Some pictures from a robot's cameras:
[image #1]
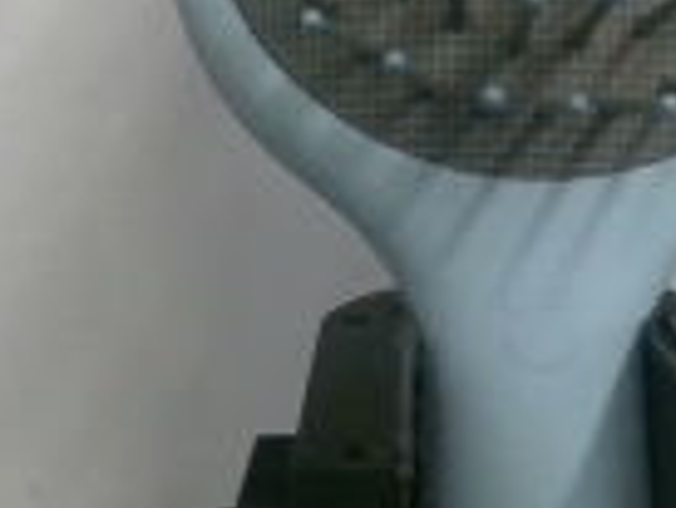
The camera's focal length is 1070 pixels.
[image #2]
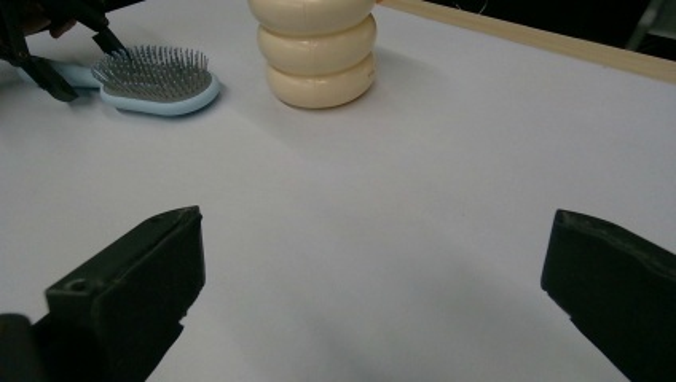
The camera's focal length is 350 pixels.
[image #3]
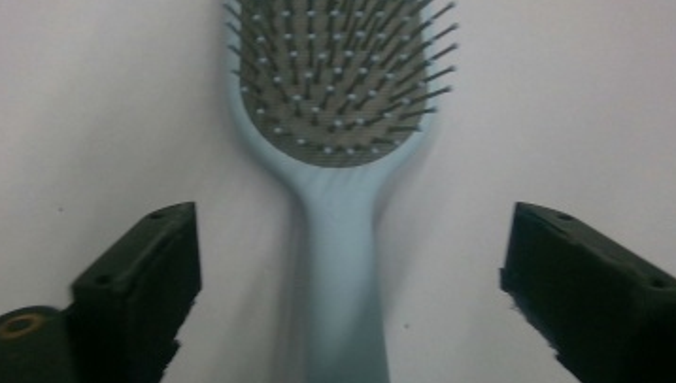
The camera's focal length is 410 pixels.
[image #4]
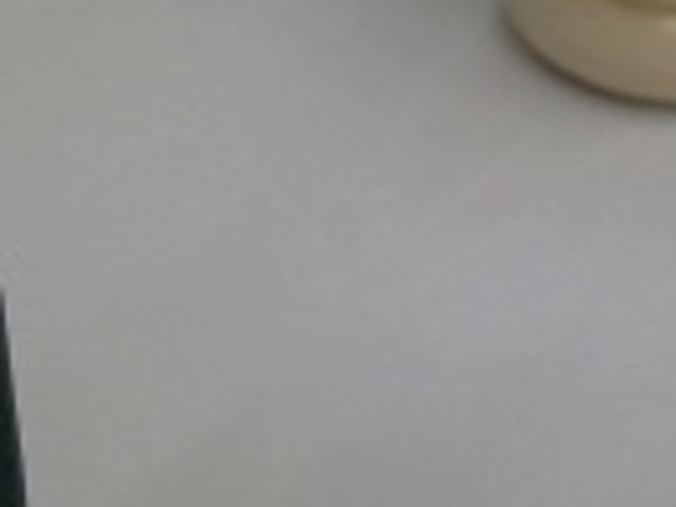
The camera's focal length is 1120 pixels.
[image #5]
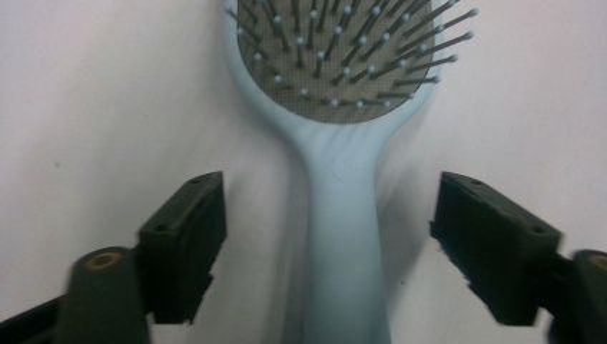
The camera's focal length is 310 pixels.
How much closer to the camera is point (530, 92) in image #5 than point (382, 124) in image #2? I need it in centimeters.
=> 16.9
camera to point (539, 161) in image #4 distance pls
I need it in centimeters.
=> 30.5
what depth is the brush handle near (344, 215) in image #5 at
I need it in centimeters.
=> 8.9
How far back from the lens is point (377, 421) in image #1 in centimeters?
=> 7.6
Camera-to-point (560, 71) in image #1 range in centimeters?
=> 8.7
